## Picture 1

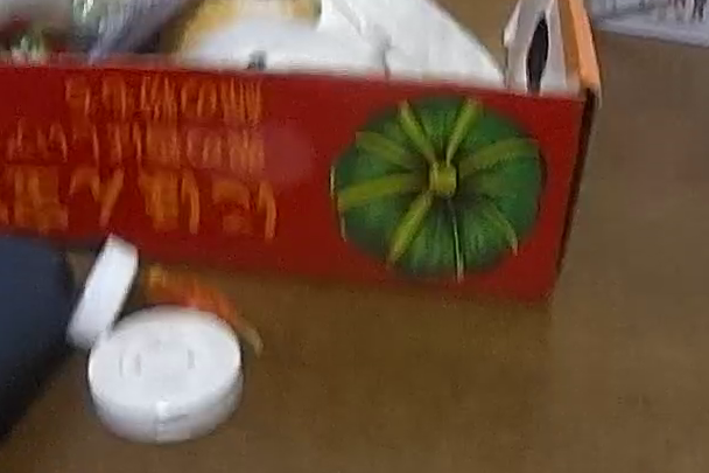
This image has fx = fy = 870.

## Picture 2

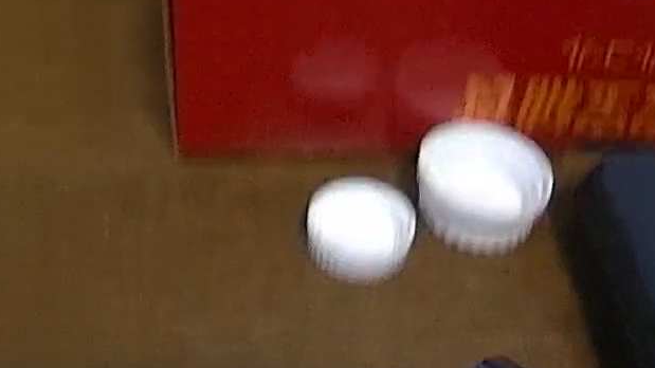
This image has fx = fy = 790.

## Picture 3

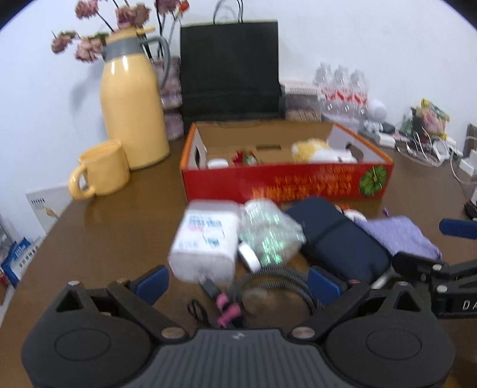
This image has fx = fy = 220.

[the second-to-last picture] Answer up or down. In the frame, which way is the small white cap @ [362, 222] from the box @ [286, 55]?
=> down
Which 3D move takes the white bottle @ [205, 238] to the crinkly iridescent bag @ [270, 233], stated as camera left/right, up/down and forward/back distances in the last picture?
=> 0.061 m right, then 0.006 m up, then 0.004 m back
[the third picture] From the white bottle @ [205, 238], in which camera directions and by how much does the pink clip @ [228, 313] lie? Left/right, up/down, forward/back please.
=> 0.023 m right, then 0.058 m down, then 0.039 m back
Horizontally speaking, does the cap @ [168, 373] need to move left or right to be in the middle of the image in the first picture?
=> right
